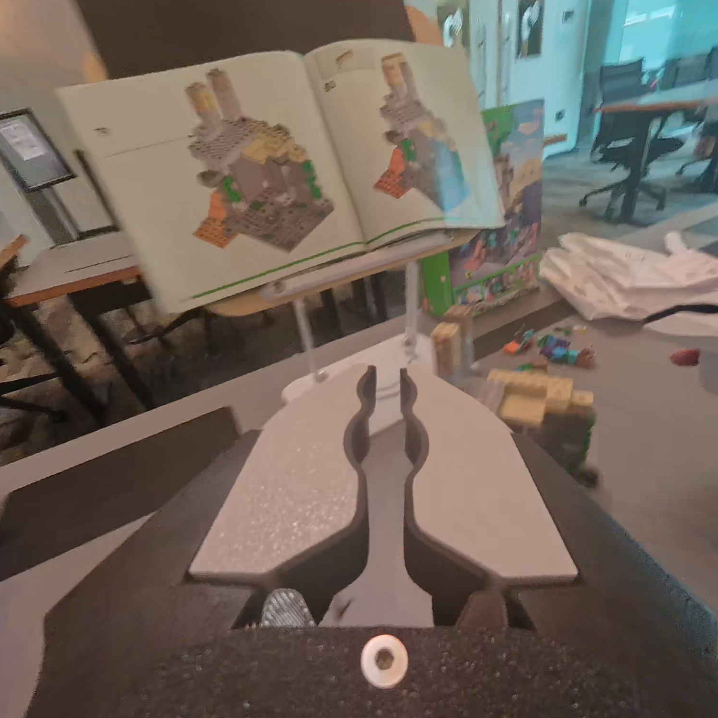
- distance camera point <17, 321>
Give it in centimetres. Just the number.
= 162.6
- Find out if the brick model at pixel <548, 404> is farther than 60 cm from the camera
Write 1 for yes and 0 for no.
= 0
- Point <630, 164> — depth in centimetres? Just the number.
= 292.3
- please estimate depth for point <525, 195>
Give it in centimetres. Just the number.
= 58.0
